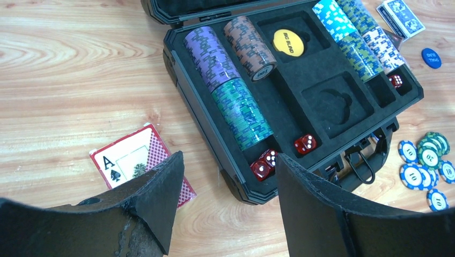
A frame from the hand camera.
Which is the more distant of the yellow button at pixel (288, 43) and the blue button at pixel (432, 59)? The blue button
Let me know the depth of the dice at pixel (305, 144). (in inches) 10.2 in
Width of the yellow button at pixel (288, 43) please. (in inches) 1.8 in
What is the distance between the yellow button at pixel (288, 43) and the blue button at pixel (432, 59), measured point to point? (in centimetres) 36.6 cm
